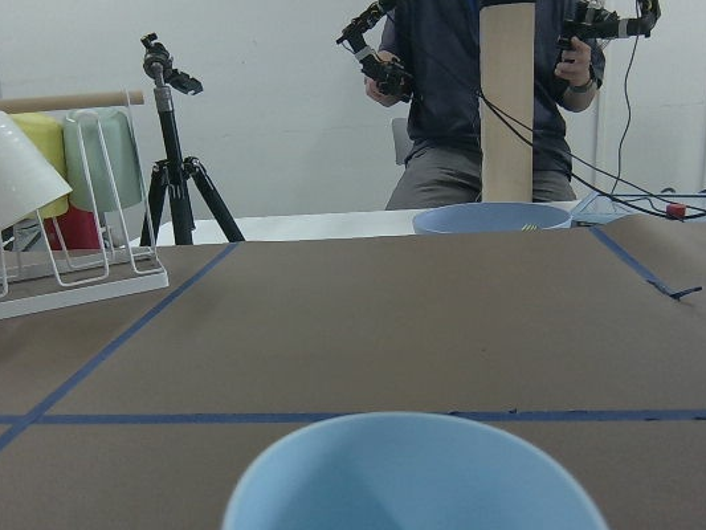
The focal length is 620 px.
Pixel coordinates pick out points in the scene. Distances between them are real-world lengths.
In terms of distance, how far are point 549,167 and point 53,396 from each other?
4.651 ft

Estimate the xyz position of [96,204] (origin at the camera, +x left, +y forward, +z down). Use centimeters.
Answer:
(23.3, 56.2, -5.5)

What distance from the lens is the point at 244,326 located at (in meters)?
0.460

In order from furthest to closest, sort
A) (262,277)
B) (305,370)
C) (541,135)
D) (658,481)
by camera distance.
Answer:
(541,135), (262,277), (305,370), (658,481)

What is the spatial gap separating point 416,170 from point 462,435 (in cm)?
138.6

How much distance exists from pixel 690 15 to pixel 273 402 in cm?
258.2

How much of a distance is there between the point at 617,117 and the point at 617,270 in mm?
2176

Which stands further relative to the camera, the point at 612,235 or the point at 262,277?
the point at 612,235

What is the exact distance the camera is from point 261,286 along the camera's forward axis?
551 mm

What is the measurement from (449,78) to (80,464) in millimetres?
1469

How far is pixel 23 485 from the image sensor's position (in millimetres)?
283

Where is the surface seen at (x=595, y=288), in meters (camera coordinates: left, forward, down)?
(-0.191, 0.486, 0.018)

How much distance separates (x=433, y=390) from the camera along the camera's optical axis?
0.342 metres

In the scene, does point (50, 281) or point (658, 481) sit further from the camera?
point (50, 281)

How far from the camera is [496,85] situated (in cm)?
120.8

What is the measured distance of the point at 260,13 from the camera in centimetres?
242.8

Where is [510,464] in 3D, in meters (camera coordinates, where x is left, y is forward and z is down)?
(-0.045, 0.176, 0.058)

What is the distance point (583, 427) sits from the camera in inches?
11.64

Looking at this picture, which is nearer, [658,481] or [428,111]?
[658,481]

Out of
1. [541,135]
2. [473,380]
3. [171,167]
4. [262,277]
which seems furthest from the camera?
[541,135]

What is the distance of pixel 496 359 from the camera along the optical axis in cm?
37.4

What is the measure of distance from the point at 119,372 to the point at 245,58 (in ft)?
7.474

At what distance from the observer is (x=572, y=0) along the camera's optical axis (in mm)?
1357
